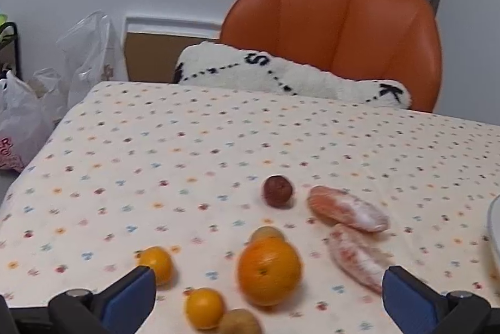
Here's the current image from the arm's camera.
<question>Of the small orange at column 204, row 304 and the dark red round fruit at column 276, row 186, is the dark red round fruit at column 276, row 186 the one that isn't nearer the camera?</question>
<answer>yes</answer>
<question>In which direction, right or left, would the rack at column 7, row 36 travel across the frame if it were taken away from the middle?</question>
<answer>left</answer>
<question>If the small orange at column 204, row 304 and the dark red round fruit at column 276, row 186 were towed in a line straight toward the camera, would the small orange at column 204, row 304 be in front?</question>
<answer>yes</answer>
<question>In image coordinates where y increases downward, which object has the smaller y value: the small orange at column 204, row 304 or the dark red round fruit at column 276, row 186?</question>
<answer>the dark red round fruit</answer>
